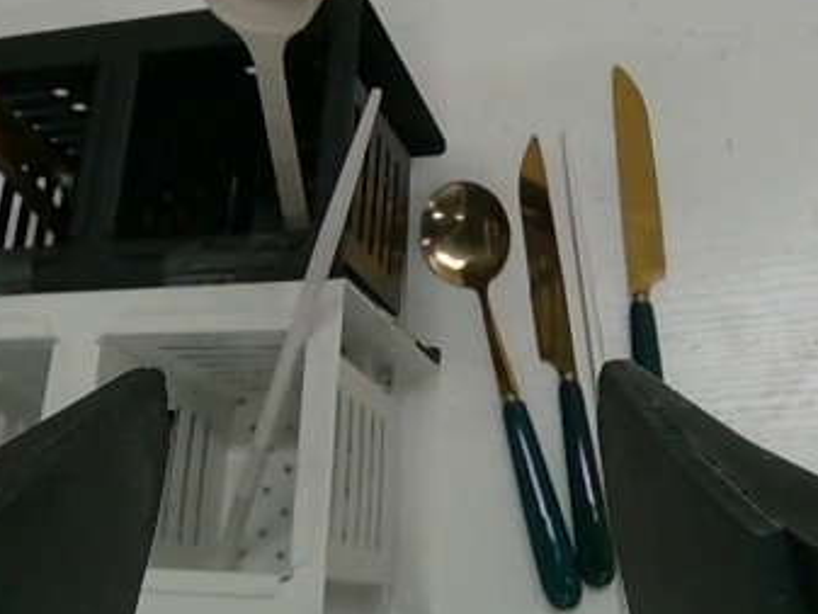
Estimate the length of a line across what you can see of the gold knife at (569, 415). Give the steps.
Physical size ~ 18.6 cm
Edge pixels: (524, 157), (600, 585)
Apparent size = sqrt((600 - 524)**2 + (585 - 157)**2) = 435 px
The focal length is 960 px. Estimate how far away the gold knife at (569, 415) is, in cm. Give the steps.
Depth = focal length * physical size / apparent size = 960 * 18.6 / 435 = 41.0 cm
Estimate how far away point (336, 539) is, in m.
0.317
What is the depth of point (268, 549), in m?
0.385
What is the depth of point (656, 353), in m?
0.390
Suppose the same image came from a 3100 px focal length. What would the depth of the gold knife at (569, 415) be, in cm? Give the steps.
Depth = focal length * physical size / apparent size = 3100 * 18.6 / 435 = 132.6 cm
